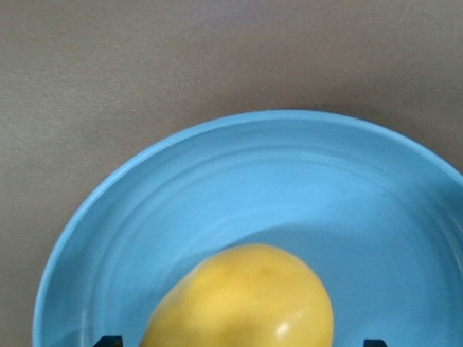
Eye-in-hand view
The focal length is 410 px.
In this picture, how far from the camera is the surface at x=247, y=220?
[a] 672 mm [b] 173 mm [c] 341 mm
b
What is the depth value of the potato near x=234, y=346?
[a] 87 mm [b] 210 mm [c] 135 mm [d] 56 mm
c
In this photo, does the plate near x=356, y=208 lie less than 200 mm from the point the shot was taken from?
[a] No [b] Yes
b
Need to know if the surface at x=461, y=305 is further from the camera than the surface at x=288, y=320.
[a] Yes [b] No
a
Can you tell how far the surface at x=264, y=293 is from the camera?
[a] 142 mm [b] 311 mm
a
